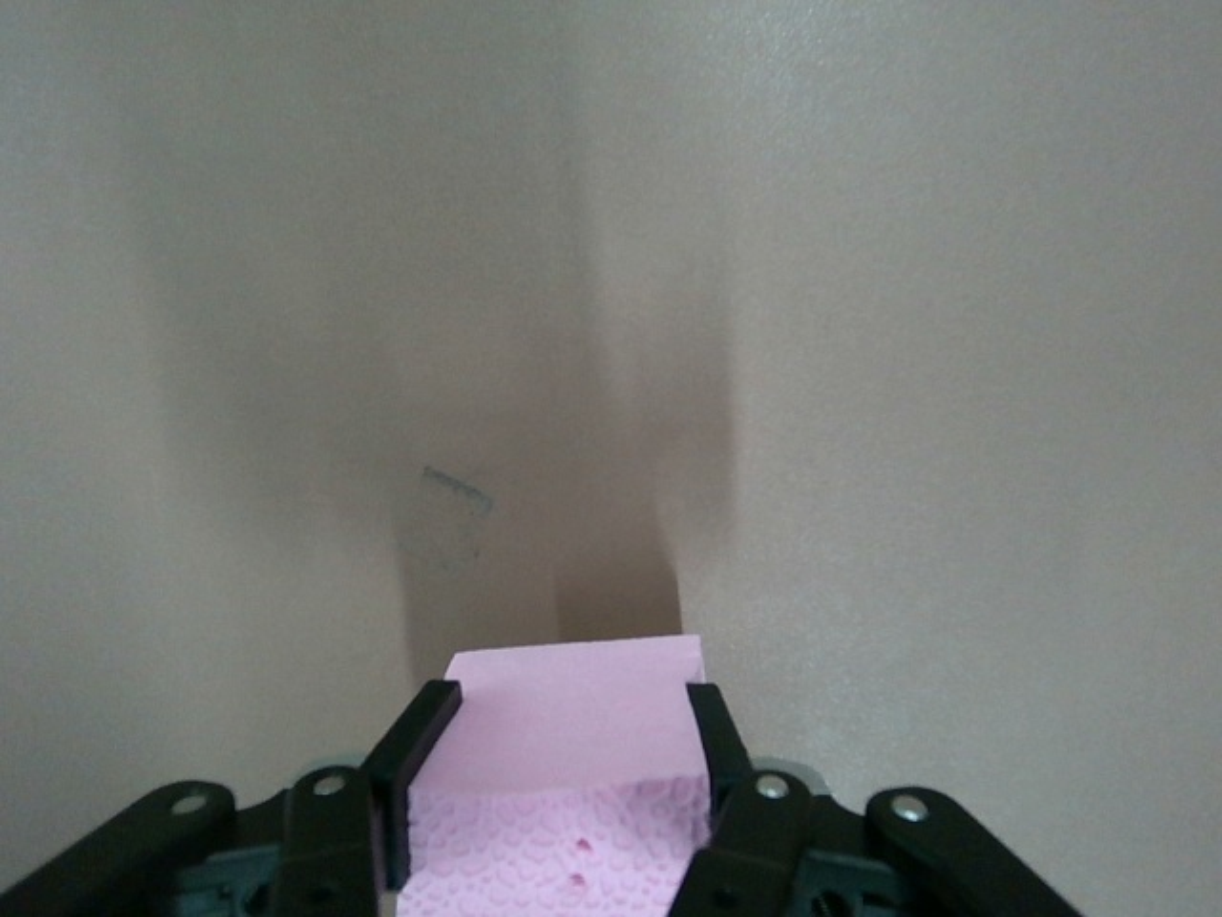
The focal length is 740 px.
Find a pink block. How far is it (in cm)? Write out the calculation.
Location: (562, 791)
Edges: (417, 778), (705, 775)
Apparent size = √((705 - 417)² + (778 - 775)²) = 288 px
Real size ≈ 4.7 cm
Distance = focal length · real size / apparent size = 740 · 4.7 / 288 = 12.1 cm
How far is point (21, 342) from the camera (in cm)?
19.1
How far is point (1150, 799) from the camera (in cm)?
19.7
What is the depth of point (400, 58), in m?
0.176
